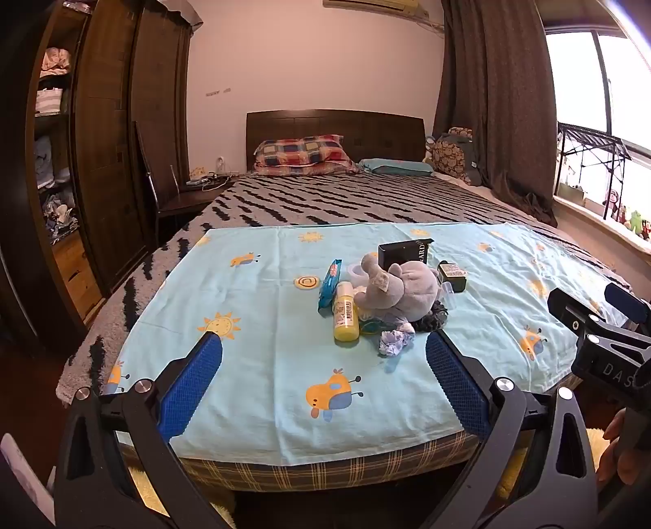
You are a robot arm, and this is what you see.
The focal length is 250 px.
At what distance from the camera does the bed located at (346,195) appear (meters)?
1.034

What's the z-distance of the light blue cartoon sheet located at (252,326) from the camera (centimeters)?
32.4

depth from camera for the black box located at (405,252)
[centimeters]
33.9

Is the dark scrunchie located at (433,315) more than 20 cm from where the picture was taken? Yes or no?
Yes

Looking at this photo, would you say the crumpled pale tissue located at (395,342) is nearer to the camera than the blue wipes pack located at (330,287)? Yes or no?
Yes

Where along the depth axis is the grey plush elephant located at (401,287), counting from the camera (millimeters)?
281

